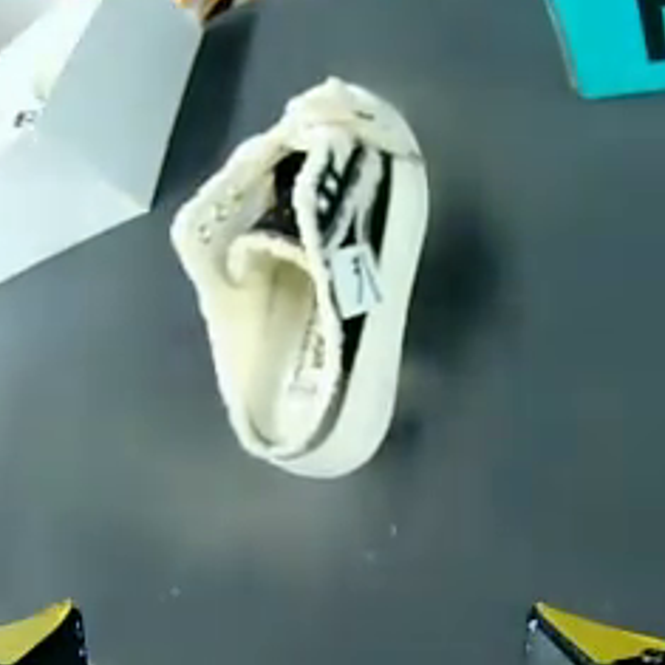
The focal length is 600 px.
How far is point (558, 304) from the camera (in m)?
0.29
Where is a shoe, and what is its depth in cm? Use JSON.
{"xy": [295, 244], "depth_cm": 29.2}
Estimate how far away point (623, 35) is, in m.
0.26
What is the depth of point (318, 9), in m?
0.50
